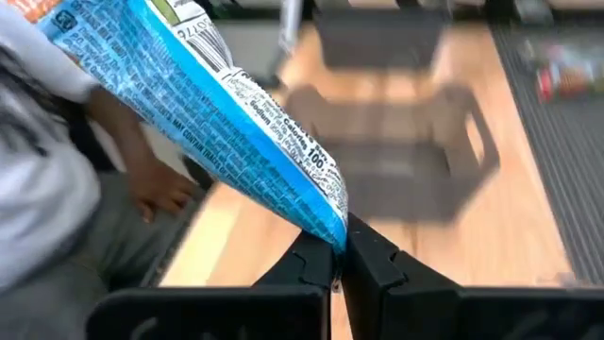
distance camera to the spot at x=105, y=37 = 68 mm
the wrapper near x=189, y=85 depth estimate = 73 mm
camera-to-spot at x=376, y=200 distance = 312 mm
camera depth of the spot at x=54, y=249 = 425 mm
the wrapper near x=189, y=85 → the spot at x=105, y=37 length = 20 mm
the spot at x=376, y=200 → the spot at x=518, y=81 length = 323 mm
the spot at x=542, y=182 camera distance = 329 mm
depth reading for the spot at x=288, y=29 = 594 mm
